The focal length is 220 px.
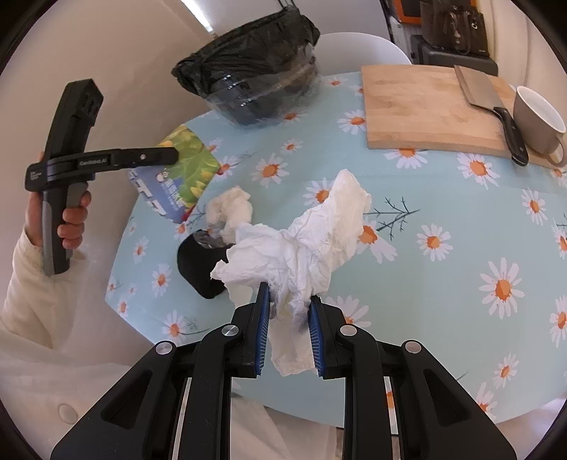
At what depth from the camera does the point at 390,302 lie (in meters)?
0.185

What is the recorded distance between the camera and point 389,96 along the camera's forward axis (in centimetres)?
26.7

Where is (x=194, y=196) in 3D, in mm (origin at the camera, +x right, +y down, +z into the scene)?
(-87, -38, 199)

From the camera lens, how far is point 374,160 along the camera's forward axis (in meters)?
0.253

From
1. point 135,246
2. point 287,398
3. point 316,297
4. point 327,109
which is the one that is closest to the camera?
point 316,297

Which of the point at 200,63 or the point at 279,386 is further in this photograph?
the point at 200,63

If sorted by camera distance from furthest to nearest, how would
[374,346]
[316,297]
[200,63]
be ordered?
[200,63] → [316,297] → [374,346]

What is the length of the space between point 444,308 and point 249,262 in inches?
7.30

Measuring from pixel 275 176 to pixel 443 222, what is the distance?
23.3 cm

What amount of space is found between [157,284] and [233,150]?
28.6 cm

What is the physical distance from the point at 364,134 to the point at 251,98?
18.9 cm

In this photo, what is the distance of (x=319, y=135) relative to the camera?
0.311 meters

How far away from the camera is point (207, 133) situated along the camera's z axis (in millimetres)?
476

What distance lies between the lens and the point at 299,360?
115 mm

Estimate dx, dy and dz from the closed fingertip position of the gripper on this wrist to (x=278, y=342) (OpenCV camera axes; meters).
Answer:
(-0.003, 0.025, -0.014)

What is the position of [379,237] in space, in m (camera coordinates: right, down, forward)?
(0.103, 0.003, 0.215)

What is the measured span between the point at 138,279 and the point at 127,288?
50mm

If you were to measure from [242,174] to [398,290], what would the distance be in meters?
0.283

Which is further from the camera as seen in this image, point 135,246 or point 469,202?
point 135,246

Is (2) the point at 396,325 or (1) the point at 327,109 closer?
(2) the point at 396,325

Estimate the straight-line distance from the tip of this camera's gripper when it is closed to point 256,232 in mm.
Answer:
44

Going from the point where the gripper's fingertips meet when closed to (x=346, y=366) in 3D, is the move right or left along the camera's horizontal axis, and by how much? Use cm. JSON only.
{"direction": "right", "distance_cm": 2.1}

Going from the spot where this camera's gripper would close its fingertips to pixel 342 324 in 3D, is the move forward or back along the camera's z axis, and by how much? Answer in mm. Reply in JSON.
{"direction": "back", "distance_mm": 45}

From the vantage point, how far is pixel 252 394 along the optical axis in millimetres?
198

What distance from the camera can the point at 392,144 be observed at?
24.2 centimetres

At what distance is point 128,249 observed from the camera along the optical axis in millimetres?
434

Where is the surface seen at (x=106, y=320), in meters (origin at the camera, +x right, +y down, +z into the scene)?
(-0.529, 0.255, 0.456)
